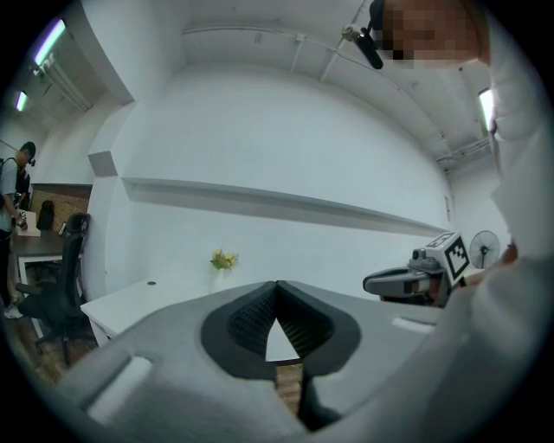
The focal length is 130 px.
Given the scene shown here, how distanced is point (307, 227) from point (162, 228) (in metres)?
1.15

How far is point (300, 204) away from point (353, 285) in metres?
0.90

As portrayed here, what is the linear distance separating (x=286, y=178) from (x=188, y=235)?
817mm

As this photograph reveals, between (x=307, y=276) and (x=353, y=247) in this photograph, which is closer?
(x=307, y=276)

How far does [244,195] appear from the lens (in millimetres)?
957

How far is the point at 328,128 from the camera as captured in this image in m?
0.96

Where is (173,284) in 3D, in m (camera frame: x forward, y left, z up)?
(0.781, 0.783, -0.489)

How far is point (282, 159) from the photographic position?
858 mm

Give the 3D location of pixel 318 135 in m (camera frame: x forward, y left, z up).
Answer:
(0.936, -0.337, 0.694)

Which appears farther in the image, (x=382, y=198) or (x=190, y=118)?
(x=382, y=198)

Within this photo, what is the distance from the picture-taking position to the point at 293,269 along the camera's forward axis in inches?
37.78

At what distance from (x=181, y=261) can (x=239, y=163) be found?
2.713ft

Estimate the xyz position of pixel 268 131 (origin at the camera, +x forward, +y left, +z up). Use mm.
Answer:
(868, 60, 659)

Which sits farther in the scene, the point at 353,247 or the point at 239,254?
the point at 353,247

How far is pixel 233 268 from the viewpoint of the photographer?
88.7cm

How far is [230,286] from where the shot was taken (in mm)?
868

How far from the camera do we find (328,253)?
1.02m

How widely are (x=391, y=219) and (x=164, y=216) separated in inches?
85.37

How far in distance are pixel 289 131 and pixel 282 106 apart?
0.29 metres

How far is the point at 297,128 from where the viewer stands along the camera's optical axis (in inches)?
35.85

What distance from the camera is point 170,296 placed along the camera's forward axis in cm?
65.5
